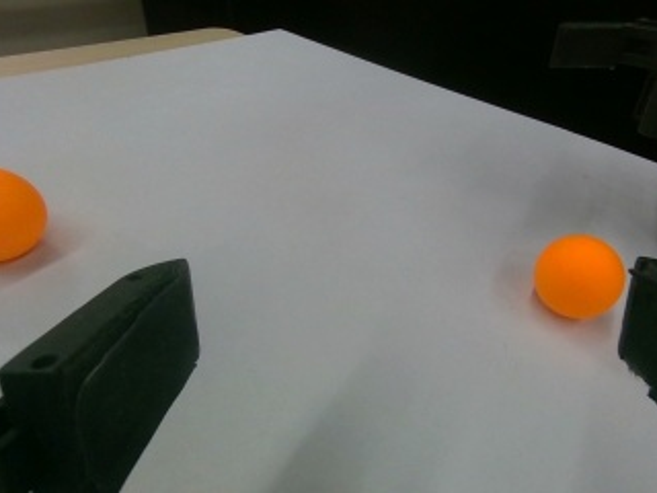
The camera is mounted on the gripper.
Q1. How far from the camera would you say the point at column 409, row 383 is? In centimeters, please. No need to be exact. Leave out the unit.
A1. 18

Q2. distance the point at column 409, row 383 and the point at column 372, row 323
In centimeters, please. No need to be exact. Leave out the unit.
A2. 3

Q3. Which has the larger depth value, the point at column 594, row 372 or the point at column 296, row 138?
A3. point at column 296, row 138

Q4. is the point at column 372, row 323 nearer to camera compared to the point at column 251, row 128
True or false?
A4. True

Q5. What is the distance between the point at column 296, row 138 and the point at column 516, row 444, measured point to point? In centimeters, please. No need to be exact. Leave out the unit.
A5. 25

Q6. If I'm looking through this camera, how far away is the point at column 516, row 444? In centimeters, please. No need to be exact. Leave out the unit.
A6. 16

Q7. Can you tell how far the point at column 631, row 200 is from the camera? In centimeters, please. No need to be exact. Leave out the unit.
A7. 31

